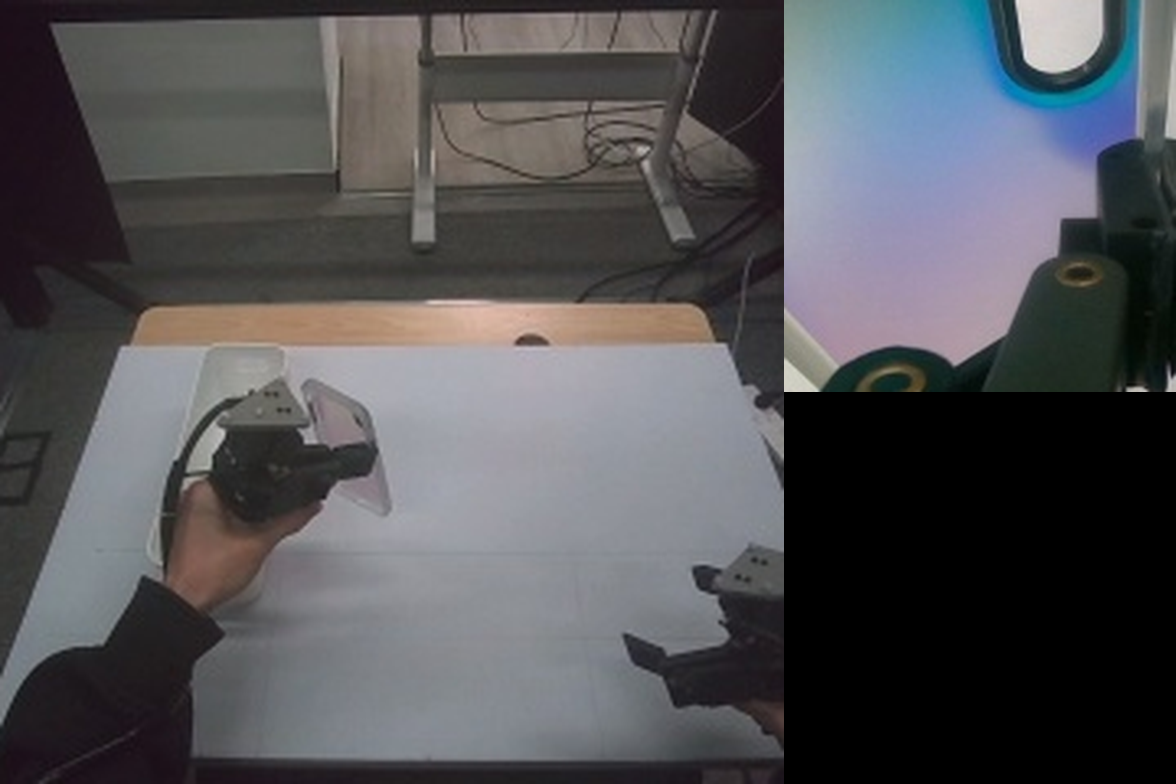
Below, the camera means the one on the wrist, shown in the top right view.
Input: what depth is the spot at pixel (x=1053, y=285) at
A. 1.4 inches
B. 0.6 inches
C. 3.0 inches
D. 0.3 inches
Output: C
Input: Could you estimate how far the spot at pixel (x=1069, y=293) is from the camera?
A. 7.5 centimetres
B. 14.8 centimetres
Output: A
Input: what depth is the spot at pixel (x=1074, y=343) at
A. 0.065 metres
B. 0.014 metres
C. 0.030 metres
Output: A
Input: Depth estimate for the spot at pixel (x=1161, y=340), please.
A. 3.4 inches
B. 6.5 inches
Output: A
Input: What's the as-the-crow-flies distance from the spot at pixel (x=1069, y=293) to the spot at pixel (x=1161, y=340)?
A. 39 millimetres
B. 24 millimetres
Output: B
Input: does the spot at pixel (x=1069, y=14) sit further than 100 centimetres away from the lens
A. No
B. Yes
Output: A
